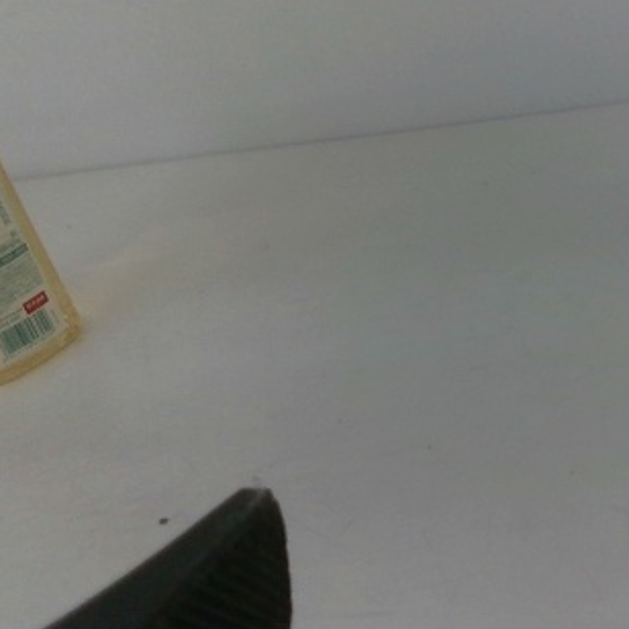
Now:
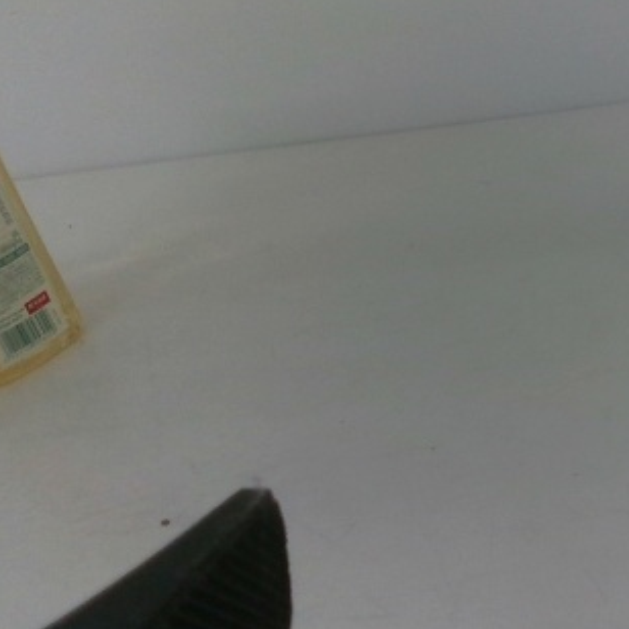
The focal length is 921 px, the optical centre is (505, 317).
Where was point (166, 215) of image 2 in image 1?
[164, 215]
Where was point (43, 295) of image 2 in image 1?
[42, 295]
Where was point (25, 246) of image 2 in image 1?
[24, 246]
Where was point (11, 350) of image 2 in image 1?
[9, 349]
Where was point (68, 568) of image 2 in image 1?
[67, 567]
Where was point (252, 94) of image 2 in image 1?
[249, 95]
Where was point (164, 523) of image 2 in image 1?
[162, 522]
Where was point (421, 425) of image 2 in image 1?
[419, 424]
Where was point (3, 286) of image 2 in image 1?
[1, 287]
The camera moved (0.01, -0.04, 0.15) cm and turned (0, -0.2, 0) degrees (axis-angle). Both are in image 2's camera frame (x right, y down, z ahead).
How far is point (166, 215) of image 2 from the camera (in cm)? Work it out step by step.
In image 1: (164, 215)
Lens distortion: small
With the camera's turn undone = (164, 215) rotated by (0, 0.2, 0) degrees = (168, 215)
Shift in x = 168 − 166 = 2 px, too small to triangulate
Depth ≈ 56.1 cm
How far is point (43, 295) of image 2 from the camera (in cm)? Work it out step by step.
In image 1: (42, 295)
Lens distortion: small
With the camera's turn undone = (42, 295) rotated by (0, 0.2, 0) degrees = (46, 295)
Shift in x = 46 − 43 = 3 px, too small to triangulate
Depth ≈ 43.4 cm
